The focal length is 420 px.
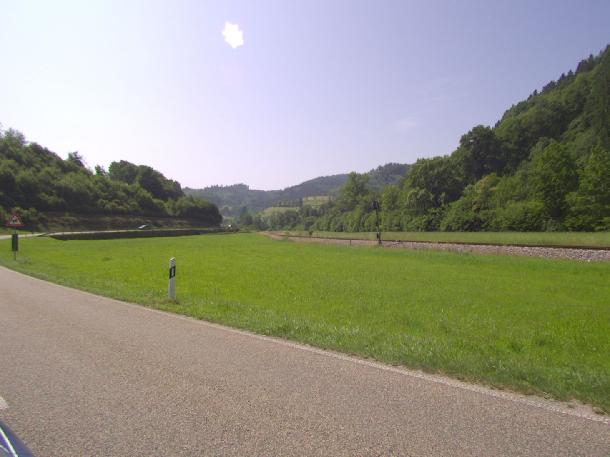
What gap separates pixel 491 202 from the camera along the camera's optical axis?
7737 centimetres

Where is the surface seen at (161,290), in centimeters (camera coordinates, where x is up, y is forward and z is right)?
(-208, 1484, -497)

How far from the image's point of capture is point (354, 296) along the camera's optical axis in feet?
40.5

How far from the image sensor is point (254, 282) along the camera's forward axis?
16768 millimetres

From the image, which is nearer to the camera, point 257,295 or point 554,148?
point 257,295

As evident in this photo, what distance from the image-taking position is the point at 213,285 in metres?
16.3

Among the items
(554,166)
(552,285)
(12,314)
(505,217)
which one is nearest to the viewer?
(12,314)

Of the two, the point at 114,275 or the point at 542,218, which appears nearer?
the point at 114,275

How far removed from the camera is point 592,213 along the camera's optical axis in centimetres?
5737

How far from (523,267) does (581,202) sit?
4898 cm

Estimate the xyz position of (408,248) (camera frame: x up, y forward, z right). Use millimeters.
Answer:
(-1814, 38858, 9834)

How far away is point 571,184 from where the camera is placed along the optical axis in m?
59.7

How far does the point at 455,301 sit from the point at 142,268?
21.1 meters

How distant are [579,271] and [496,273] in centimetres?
322

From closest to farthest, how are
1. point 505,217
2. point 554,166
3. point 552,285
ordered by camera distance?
point 552,285, point 554,166, point 505,217

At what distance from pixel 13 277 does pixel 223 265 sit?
11.2 meters

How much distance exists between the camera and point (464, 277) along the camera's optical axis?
15.6 meters

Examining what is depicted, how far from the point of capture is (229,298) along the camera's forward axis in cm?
1307

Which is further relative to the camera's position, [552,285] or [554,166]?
[554,166]

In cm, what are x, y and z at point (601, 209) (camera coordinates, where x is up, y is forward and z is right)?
(318, 6811, 5106)

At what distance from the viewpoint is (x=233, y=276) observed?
1920 centimetres

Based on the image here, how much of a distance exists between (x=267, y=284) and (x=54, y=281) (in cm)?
735

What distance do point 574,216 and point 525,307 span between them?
194 ft
